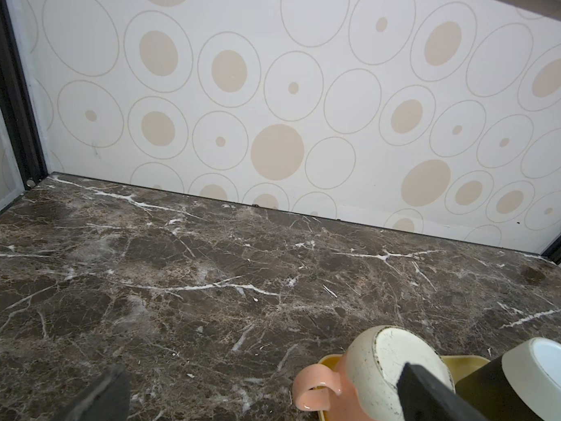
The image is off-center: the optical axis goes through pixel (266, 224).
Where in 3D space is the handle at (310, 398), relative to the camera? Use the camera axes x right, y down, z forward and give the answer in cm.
(4.2, 14.6, 25.0)
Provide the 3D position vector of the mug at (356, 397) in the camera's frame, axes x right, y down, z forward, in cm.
(7.3, 12.7, 21.9)
